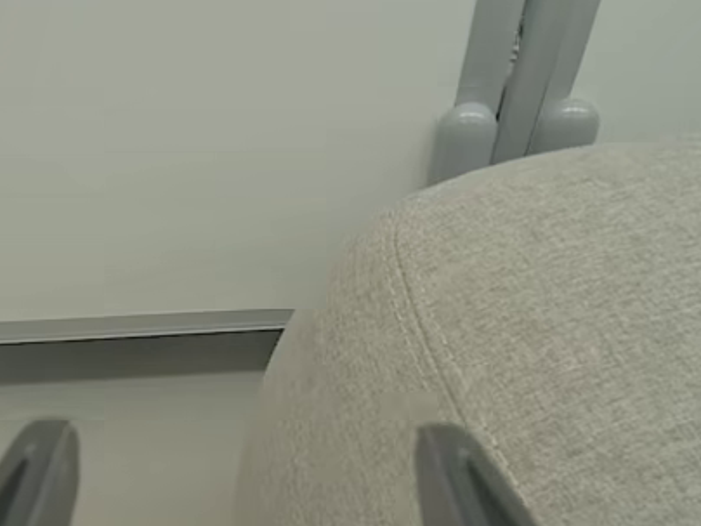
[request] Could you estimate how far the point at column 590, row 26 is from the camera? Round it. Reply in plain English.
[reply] Roughly 58 centimeters from the viewpoint.
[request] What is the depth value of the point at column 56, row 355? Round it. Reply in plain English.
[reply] Somewhere near 68 centimeters.
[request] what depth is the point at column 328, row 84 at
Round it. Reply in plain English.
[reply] It's 55 centimeters away.
